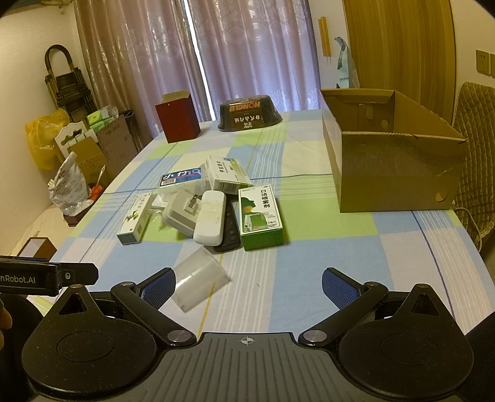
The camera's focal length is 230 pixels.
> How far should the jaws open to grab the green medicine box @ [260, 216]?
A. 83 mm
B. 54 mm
B
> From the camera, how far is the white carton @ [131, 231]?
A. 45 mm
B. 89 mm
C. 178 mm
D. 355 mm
D
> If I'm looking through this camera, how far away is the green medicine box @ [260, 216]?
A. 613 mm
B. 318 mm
B
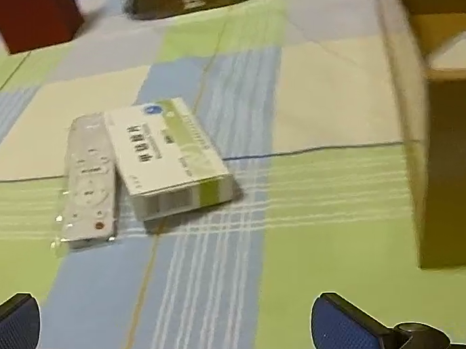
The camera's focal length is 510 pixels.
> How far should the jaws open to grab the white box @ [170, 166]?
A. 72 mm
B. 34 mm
A
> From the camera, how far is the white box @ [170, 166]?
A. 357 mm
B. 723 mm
A
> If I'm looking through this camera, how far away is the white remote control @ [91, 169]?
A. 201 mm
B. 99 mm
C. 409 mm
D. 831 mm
C
